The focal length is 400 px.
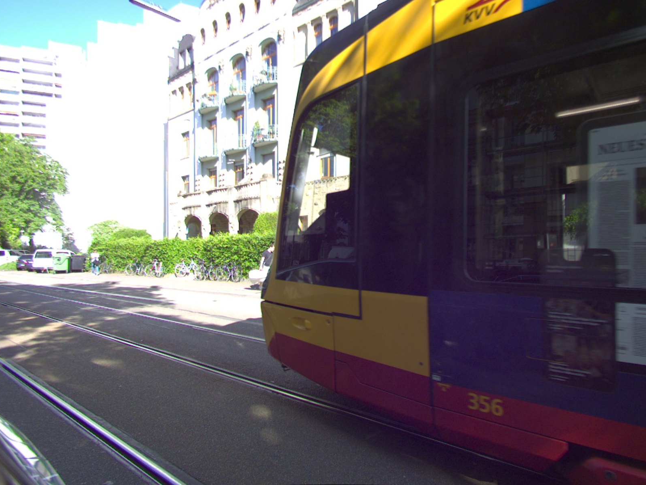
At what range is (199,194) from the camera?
27.5m

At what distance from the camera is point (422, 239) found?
2.68 m

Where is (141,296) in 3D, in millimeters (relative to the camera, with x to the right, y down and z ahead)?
(-6316, 1826, 14290)

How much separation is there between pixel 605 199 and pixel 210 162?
97.5ft

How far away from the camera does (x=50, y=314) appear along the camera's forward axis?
10.0 meters

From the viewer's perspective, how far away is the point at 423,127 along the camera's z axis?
2.85 metres

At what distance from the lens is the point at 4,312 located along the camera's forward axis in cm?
1047

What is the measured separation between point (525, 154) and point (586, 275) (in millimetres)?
692

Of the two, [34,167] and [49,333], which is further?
[34,167]

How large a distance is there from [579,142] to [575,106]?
186mm

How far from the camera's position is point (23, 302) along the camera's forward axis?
1265 centimetres

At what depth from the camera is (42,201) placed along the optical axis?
3984 cm

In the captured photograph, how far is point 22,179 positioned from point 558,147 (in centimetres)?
4650

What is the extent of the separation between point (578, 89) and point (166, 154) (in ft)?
118

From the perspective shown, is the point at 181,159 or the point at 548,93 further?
the point at 181,159

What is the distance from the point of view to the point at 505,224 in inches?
88.5

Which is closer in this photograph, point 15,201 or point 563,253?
point 563,253

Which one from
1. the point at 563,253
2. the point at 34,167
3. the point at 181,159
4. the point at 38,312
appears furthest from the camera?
the point at 34,167

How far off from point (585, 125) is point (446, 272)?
3.51 feet

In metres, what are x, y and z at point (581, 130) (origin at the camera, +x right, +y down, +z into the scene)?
(1.28, -0.54, 1.95)

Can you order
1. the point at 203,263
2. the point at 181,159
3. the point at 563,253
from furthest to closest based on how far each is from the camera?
the point at 181,159 > the point at 203,263 > the point at 563,253

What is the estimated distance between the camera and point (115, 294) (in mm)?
15223

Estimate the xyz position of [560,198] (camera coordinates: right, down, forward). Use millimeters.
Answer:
(1219, -218, 2024)
